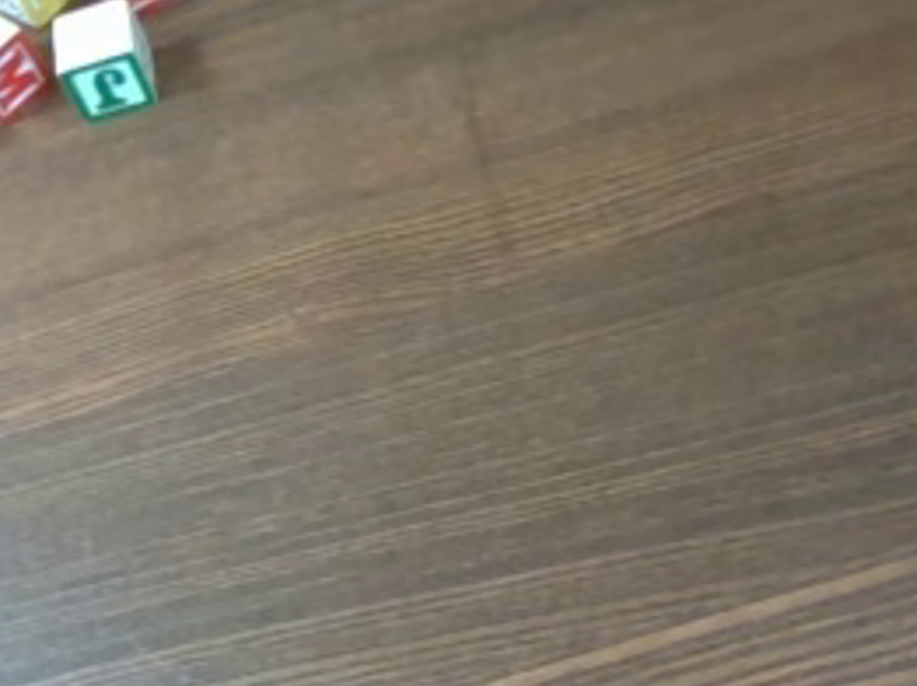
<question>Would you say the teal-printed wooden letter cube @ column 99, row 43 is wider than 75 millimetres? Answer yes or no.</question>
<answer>no</answer>
